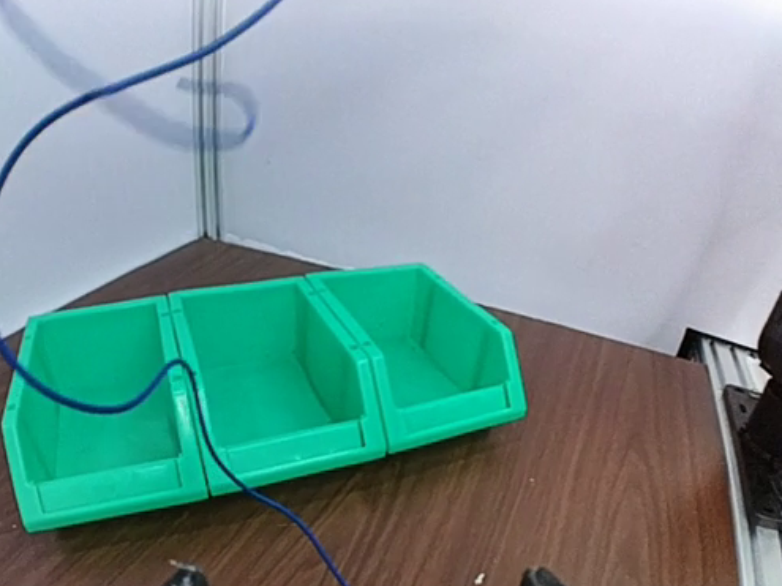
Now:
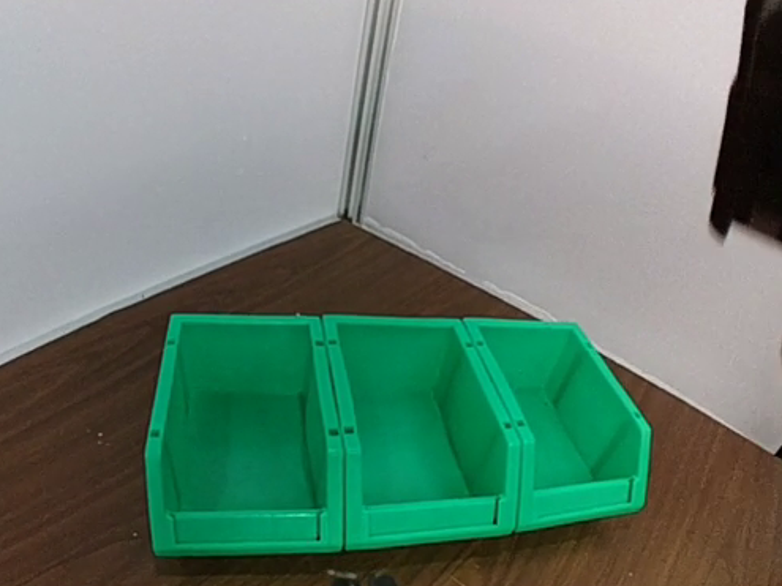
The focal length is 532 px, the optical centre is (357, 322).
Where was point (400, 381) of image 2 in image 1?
[259, 350]
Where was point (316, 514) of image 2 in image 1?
[174, 461]
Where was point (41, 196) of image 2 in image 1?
out of view
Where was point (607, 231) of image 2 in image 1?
[447, 185]
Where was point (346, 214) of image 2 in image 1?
[206, 234]
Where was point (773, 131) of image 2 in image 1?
moved
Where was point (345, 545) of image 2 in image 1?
[210, 490]
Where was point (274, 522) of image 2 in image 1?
[134, 475]
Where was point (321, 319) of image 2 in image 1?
[167, 297]
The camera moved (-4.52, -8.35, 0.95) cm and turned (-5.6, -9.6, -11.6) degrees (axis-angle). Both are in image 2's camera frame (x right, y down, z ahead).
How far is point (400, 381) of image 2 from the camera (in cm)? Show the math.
In image 1: (259, 350)
Lens distortion: small
Without the rotation = (259, 350) rotated by (5.6, 9.6, 11.6) degrees = (350, 287)
Disparity in y = 287 - 381 = -94 px
Pixels from centre = 287 - 322 = -35 px
Depth = (focal length * move down - pixels from centre * move ahead) / disparity = (532 * (-8.35) - (-35) * 0.95) / (-94) = (-4442.2 - (-33.25)) / (-94) = -4408.95 / (-94) = 46.9 cm
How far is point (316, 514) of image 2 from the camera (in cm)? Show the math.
In image 1: (174, 461)
Lens distortion: too large to triangulate
Depth by eye: about 31.4 cm
